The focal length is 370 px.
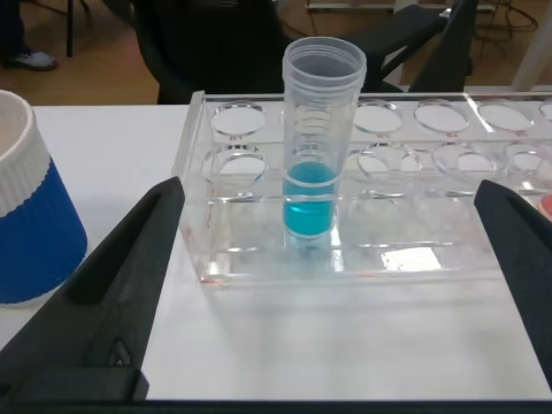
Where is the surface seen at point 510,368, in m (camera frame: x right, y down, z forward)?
(0.114, 0.079, 0.173)

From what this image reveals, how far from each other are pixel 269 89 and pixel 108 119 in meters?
0.291

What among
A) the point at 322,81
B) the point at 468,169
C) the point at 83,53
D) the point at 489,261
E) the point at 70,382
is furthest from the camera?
the point at 83,53

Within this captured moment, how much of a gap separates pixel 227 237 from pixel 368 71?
41.6cm

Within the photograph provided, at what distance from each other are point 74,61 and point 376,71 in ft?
5.814

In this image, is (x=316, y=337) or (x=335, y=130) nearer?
(x=335, y=130)

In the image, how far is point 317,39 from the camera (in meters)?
0.133

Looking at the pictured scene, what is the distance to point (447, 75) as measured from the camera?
2.170 feet

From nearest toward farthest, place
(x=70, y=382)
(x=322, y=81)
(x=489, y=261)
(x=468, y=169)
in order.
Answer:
1. (x=70, y=382)
2. (x=322, y=81)
3. (x=489, y=261)
4. (x=468, y=169)

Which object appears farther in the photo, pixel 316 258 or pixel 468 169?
pixel 468 169

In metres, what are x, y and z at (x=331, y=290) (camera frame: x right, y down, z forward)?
(0.031, 0.046, 0.204)

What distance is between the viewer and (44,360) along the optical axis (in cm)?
7.8

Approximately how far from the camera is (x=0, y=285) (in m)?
0.184

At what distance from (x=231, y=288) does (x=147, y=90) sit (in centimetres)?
163.5

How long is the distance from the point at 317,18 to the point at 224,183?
2.192m

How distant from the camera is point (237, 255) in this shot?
21.9 centimetres

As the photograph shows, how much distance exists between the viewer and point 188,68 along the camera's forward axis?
71.7 cm

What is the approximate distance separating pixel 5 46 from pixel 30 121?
2.038m

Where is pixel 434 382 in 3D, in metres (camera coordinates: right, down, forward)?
(0.075, 0.083, 0.171)

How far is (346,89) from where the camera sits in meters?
0.126

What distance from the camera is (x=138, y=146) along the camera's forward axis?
0.949 ft

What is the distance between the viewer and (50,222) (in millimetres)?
181

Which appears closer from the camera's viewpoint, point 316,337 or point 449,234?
point 316,337
